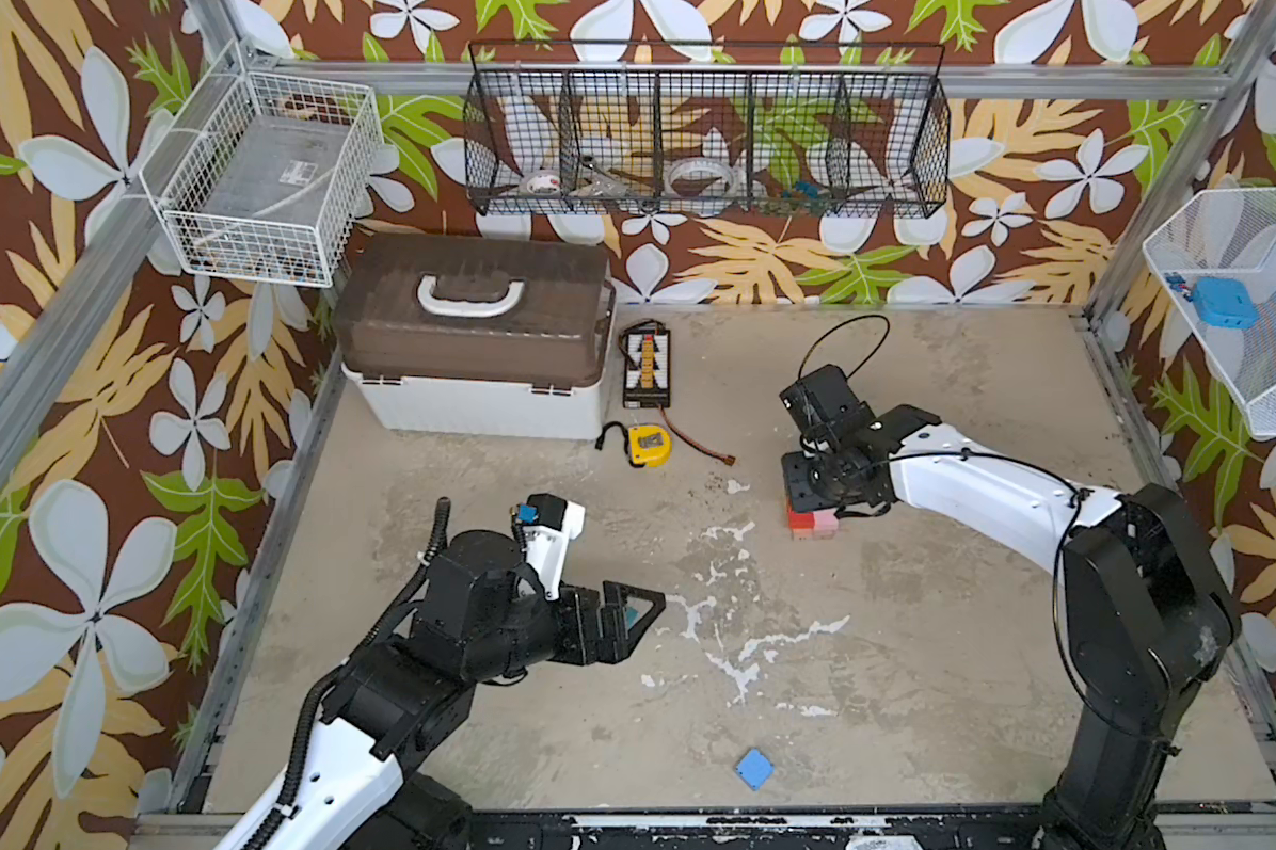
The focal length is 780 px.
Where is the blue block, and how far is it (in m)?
(755, 769), 0.808 m
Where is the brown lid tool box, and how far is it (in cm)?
(482, 363), 97.2 cm
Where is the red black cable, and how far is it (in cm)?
(730, 460), 105.3 cm
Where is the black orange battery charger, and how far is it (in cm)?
(646, 364), 114.0 cm
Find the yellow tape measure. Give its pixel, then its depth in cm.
(649, 446), 103.9 cm
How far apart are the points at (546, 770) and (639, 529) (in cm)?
29.5
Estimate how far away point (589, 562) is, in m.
0.965
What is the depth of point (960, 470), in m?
0.611
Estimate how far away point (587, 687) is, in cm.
86.5
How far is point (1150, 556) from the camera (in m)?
0.543
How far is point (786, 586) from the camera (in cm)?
94.2
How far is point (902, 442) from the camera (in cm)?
65.8
